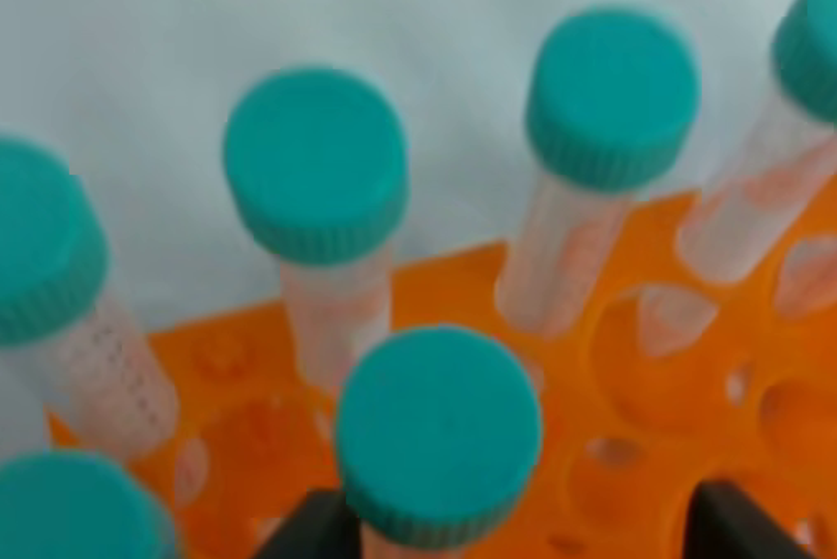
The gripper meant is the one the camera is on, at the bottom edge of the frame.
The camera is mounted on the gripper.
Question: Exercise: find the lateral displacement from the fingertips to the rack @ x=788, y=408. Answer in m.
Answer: Right 0.050 meters.

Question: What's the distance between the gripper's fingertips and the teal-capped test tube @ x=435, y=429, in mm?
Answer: 41 millimeters.

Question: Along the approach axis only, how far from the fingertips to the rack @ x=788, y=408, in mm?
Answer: 59 millimeters.

